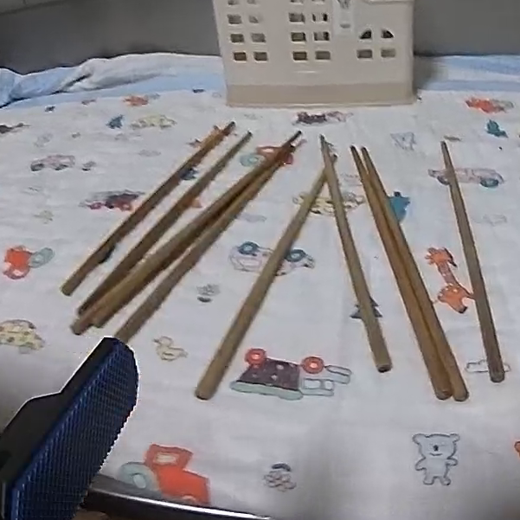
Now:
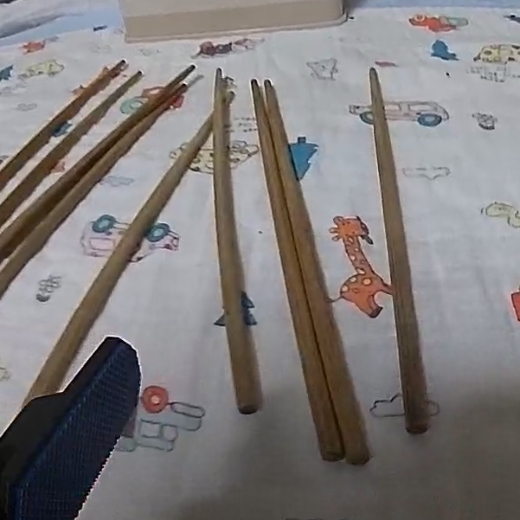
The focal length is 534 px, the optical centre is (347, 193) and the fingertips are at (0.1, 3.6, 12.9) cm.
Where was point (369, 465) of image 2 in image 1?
[468, 401]
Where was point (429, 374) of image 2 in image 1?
[502, 346]
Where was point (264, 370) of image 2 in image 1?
[390, 345]
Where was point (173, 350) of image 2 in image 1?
[322, 334]
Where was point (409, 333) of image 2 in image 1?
[487, 322]
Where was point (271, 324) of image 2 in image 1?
[391, 316]
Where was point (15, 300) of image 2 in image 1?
[178, 301]
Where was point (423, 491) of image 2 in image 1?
[505, 415]
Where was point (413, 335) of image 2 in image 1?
[490, 323]
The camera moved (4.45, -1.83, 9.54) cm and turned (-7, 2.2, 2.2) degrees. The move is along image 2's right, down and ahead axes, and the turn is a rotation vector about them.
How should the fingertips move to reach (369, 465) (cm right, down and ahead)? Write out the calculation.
Same point in image 1: (468, 401)
Lens distortion: noticeable, but triangulation still works here
Without the rotation = (468, 401) rotated by (7, -2.2, -2.2) degrees = (449, 324)
Shift in y = 324 - 465 = -141 px
Pixels from centre = 324 - 193 = 131 px
Depth = (focal length · move down - pixels from centre · move ahead) / shift = (534 · (-1.83) - 131 · 9.54) / (-141) = (-977.22 - 1249.74) / (-141) = -2226.96 / (-141) = 15.8 cm
Right of the camera ≈ 0.7 cm
Down from the camera ≈ 8.9 cm
From the fingertips = (right, down, depth) - fingertips = (0.7, 8.9, 15.8) - (0.1, 3.6, 12.9) = (0.6, 5.3, 2.9) cm
Between the fingers? no
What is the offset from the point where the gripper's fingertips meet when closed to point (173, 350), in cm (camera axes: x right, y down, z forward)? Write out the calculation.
Same point in image 1: (322, 334)
Lens distortion: too large to triangulate
Depth by eye ≈ 18.9 cm
Right of the camera ≈ -6.6 cm
Down from the camera ≈ 6.0 cm
From the fingertips = (right, down, depth) - fingertips = (-6.6, 6.0, 18.9) - (0.1, 3.6, 12.9) = (-6.7, 2.4, 6.0) cm
Between the fingers? no
